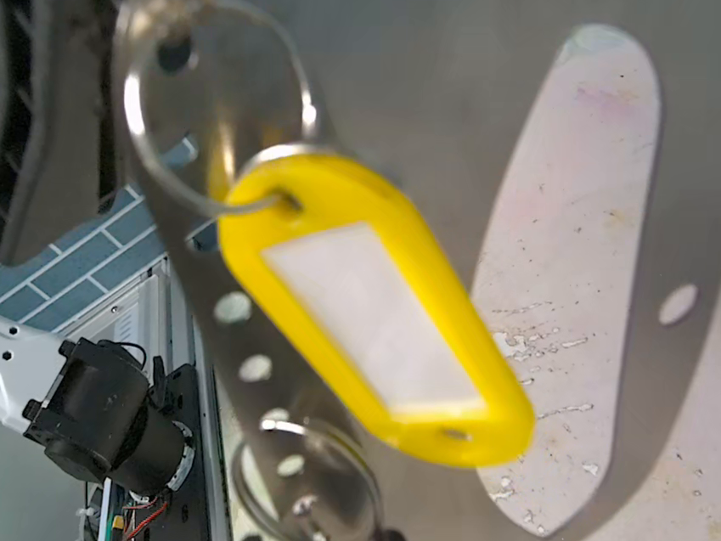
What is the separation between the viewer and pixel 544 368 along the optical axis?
414 mm

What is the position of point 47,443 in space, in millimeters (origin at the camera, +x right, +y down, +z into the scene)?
(-234, 120, 417)

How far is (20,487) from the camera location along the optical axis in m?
0.611

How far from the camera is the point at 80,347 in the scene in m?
0.423

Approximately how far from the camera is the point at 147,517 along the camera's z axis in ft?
1.598

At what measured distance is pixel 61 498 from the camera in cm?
57.2

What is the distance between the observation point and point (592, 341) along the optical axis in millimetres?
409

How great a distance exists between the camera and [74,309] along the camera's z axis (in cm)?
76.0

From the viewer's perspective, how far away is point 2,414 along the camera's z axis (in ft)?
1.272

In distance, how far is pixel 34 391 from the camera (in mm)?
395
